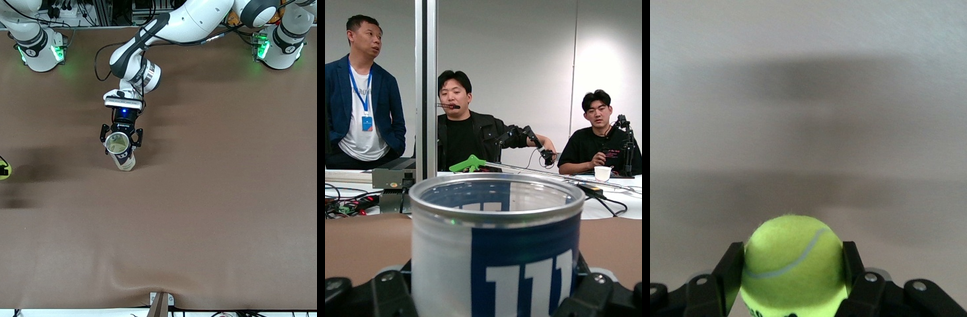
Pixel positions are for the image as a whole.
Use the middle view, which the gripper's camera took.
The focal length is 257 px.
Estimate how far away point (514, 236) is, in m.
0.091
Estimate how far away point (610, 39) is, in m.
3.633
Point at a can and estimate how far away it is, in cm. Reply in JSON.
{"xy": [496, 257], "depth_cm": 9.0}
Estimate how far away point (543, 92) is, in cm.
365.7
